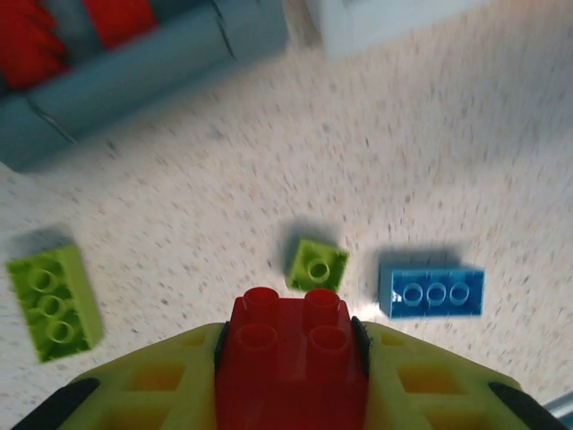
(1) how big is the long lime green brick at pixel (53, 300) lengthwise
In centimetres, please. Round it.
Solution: 6 centimetres
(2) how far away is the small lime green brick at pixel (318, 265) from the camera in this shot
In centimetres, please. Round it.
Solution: 22 centimetres
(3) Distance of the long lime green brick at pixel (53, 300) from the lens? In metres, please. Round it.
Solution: 0.20 metres
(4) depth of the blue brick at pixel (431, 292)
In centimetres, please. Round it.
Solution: 23 centimetres
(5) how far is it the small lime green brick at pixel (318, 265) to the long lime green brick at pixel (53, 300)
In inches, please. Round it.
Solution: 6 inches
